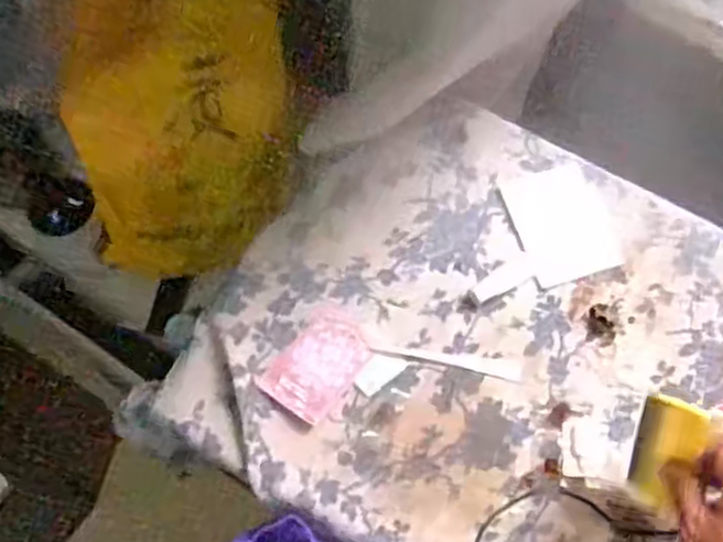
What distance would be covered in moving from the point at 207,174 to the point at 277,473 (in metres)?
0.46

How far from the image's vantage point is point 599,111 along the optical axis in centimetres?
77.5

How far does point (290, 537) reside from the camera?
0.50 metres

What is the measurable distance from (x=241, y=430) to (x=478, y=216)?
0.27 m

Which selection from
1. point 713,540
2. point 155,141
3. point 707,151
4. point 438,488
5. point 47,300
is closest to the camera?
point 713,540

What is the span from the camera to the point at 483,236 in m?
0.70

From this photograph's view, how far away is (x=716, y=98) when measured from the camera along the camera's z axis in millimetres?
717

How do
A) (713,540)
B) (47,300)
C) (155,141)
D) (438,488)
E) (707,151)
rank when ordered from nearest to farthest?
(713,540) < (438,488) < (707,151) < (155,141) < (47,300)

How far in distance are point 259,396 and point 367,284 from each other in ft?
0.43

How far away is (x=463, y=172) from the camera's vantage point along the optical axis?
727mm

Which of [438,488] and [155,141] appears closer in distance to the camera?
[438,488]

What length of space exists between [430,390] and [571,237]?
0.19 metres

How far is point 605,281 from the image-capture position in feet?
2.20

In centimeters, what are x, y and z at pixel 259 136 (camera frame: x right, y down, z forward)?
(-11.6, -15.8, 97.8)

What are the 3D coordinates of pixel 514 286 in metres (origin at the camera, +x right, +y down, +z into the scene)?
(0.132, 0.014, 0.677)

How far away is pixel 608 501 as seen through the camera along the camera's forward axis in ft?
1.94

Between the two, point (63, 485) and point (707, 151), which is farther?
point (63, 485)

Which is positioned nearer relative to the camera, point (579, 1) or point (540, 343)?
point (540, 343)

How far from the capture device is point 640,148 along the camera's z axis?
76.3 centimetres

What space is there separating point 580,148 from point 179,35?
47.8cm

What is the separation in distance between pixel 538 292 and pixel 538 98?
8.80 inches

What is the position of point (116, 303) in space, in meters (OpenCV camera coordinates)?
(-0.281, 0.040, 0.983)

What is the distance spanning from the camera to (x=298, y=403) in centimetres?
64.4
